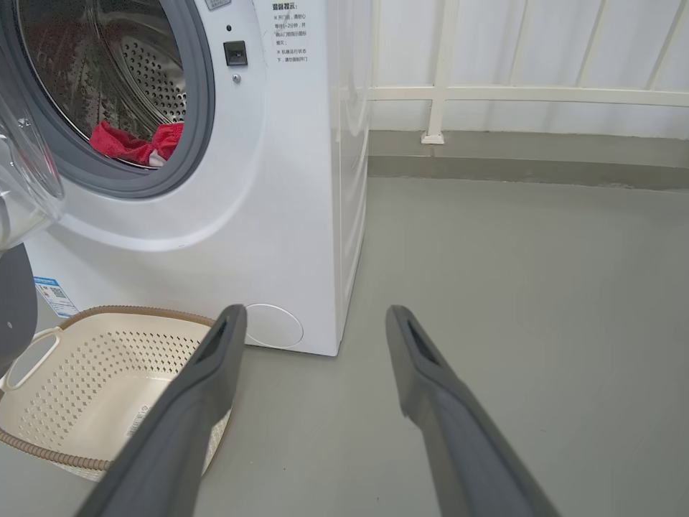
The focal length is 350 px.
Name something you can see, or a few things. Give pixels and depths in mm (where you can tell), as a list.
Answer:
- basket (83, 310)
- clothes (133, 146): 511 mm

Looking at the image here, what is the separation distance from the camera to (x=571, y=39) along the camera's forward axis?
0.96 meters

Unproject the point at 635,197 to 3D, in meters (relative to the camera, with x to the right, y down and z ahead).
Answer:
(0.712, -0.149, 0.935)

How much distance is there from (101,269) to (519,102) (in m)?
1.18

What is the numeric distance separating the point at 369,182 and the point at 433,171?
0.18 m

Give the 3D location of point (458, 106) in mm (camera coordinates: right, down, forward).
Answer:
(347, -469, 1135)

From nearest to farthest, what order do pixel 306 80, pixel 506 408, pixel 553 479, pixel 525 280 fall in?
pixel 306 80, pixel 553 479, pixel 506 408, pixel 525 280

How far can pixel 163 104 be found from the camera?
0.65m

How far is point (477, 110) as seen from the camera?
1136 mm

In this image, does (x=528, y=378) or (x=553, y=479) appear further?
(x=528, y=378)

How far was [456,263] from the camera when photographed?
75.5 centimetres

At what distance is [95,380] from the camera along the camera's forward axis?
0.51 m

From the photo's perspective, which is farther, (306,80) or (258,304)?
(258,304)

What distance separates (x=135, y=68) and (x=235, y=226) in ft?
1.48

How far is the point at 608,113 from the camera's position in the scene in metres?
1.11

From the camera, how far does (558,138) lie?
1115 millimetres

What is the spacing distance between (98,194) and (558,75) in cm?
115.5

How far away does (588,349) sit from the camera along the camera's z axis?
23.03 inches
